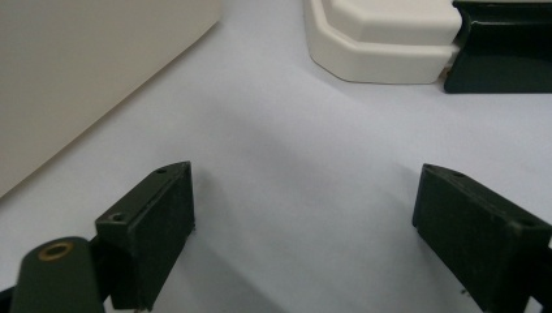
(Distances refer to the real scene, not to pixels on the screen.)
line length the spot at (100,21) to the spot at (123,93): 31 mm.
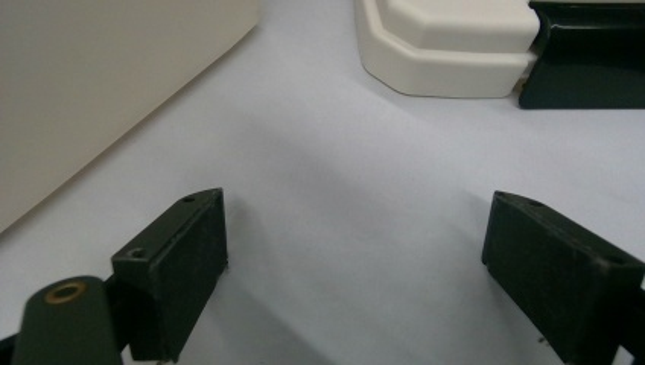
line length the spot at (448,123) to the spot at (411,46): 32 mm.
